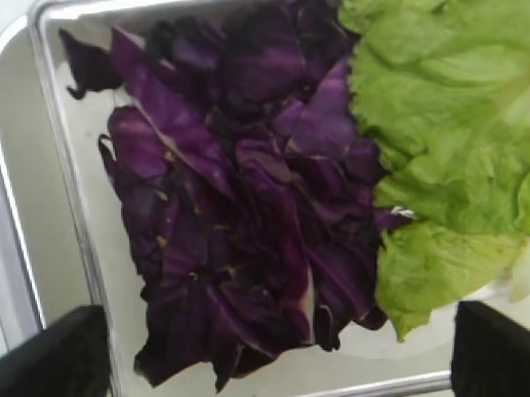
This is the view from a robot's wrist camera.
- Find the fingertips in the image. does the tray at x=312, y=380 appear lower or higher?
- In the image, the tray at x=312, y=380 appears lower than the fingertips.
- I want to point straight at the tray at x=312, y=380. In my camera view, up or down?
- In the picture, down.
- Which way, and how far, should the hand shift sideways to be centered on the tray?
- Around 14 millimetres to the right.
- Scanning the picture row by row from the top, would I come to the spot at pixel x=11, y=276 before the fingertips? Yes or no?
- Yes.
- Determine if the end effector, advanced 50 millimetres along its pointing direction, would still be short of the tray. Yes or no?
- yes
